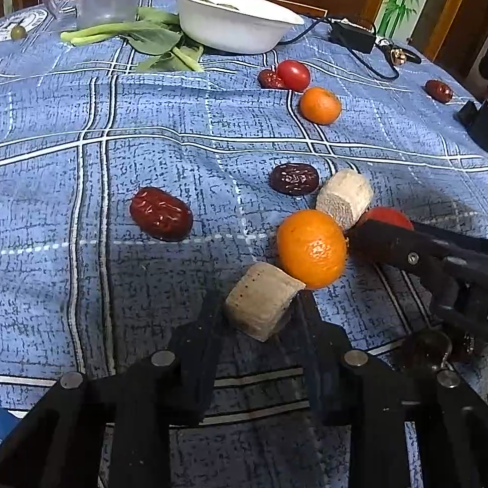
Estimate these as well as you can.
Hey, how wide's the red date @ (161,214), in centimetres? 2.1 cm
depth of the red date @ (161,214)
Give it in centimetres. 13.6 cm
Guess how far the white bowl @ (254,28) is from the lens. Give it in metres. 0.257 m
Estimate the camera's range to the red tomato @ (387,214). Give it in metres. 0.158 m
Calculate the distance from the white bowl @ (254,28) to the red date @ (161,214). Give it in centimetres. 22.1 cm
